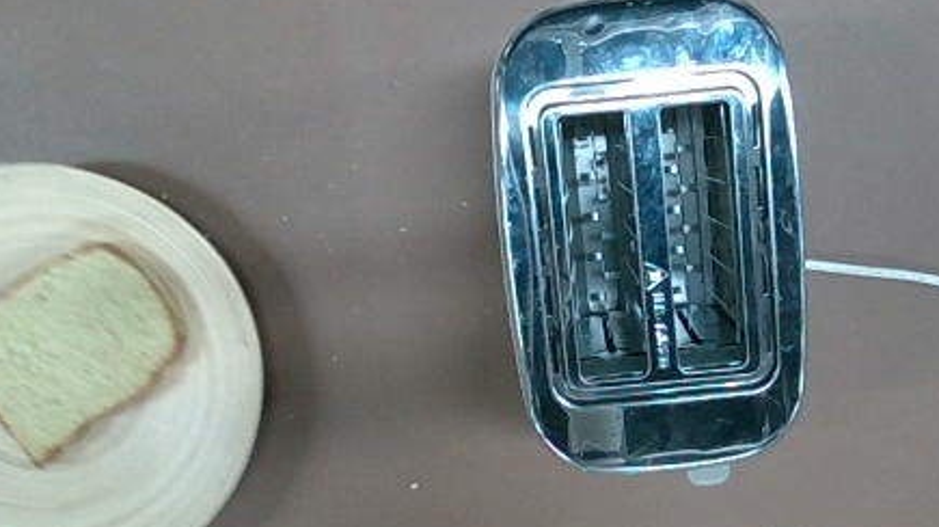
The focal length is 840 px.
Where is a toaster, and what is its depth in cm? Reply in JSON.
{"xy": [652, 251], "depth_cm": 42.5}
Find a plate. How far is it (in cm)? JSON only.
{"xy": [180, 495], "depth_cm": 61.0}
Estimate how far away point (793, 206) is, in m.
0.42
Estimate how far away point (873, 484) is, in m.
0.63
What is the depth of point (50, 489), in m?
0.62
